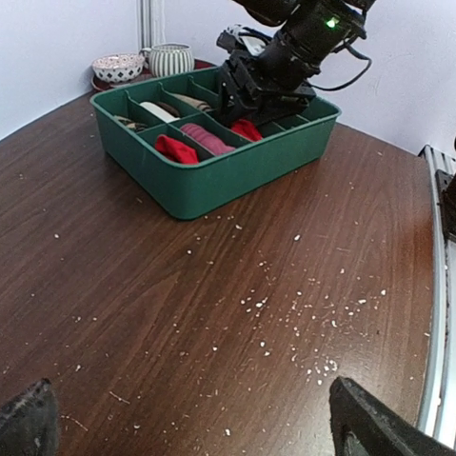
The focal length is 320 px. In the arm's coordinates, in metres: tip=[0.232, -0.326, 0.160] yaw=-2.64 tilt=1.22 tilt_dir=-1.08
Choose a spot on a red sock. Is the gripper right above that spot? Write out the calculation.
Red sock: at (244, 128)
Spot straight below the gripper: (188, 452)
Offset right in the picture ≈ 0.065 m
Offset up in the picture ≈ 0.354 m
Picture right, in the arm's axes = (cos(yaw), sin(yaw)) = (cos(-2.64), sin(-2.64)) = (-0.877, -0.481)
Picture up, in the arm's axes = (-sin(yaw), cos(yaw)) = (0.481, -0.877)
Move = offset right * picture right + offset up * picture up = 0.065 * (-0.877, -0.481) + 0.354 * (0.481, -0.877) = (0.113, -0.342) m
New position = tip + move = (0.232, -0.326) + (0.113, -0.342) = (0.345, -0.668) m
Length of the move = sqrt(0.113^2 + (-0.342)^2) = 0.360 m
Lined up (within 0.02 m)? 0.360 >= 0.02, so no
